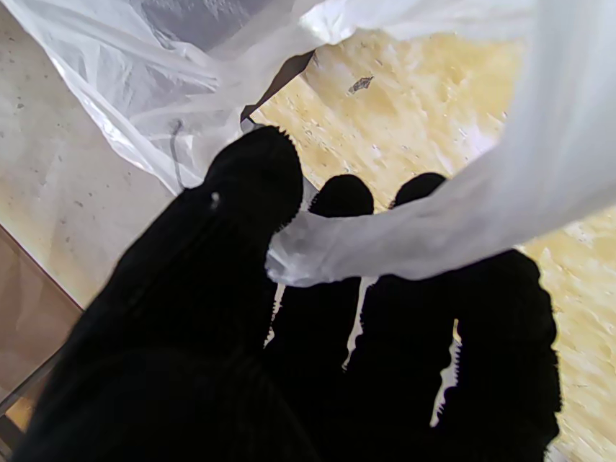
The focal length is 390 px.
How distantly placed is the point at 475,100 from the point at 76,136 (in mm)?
465

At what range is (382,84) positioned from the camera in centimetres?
27.5

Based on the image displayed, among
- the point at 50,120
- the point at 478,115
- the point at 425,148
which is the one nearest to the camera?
the point at 478,115

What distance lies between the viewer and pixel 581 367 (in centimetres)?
35.2

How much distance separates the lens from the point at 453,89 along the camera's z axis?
234 mm

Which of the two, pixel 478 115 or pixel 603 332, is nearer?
pixel 478 115

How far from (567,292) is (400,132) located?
0.16 m

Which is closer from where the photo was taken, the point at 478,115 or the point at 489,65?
the point at 489,65

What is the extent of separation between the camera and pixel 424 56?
230 mm

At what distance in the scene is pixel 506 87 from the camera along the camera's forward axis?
0.21m

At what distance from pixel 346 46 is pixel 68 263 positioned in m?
0.39

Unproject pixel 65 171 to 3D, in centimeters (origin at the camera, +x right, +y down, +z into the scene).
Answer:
(-30.6, -7.6, 46.1)

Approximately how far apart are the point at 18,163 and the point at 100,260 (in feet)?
0.52

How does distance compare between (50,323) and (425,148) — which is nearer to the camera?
(425,148)

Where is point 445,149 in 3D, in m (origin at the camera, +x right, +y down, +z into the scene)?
(0.091, -0.055, 0.278)

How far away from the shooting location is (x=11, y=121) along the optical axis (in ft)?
1.49

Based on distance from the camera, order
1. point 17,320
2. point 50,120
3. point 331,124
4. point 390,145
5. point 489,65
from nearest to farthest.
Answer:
point 489,65 → point 390,145 → point 331,124 → point 17,320 → point 50,120

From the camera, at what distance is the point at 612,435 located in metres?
0.40

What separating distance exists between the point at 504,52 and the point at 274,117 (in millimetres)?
288

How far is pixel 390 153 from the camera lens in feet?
1.08

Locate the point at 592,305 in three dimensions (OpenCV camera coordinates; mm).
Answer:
(187, 50, 286)

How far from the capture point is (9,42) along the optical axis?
478 mm
